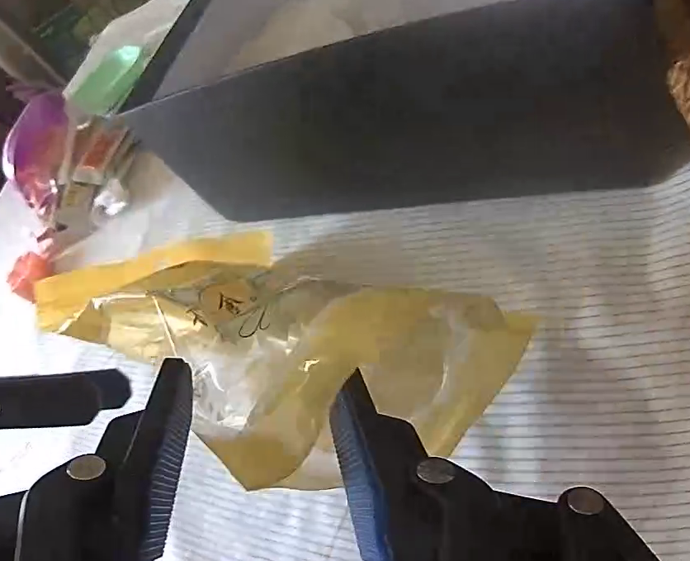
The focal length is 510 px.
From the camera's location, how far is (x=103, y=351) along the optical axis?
0.356 metres

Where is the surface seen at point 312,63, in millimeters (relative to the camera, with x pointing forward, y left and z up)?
(221, 13, 101)

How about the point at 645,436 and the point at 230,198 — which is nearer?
the point at 645,436

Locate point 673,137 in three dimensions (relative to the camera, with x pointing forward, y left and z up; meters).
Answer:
(0.204, -0.165, 0.064)

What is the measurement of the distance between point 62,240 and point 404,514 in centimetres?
47.9

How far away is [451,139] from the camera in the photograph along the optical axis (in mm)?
241

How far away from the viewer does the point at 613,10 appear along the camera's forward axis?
15.4cm

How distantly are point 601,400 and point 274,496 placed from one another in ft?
0.543

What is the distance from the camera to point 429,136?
24.3cm

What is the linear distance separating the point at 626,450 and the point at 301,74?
0.745 feet

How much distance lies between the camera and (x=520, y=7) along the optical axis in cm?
16.7

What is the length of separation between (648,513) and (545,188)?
17.1 cm

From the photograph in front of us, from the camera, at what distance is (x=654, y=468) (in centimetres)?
17.3

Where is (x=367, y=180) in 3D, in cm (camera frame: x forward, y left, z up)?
(28.5, -1.4, 5.6)

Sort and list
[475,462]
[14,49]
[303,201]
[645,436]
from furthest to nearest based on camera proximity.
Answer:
[14,49], [303,201], [475,462], [645,436]

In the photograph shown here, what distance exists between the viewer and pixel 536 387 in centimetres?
21.7

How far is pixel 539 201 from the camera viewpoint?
0.260 m

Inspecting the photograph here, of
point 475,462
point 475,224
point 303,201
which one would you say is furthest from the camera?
point 303,201

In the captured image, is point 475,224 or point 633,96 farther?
point 475,224

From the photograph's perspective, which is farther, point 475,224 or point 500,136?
point 475,224

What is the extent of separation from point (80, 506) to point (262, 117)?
0.789ft

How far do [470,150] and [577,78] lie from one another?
71 mm

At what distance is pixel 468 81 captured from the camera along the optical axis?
20.6cm
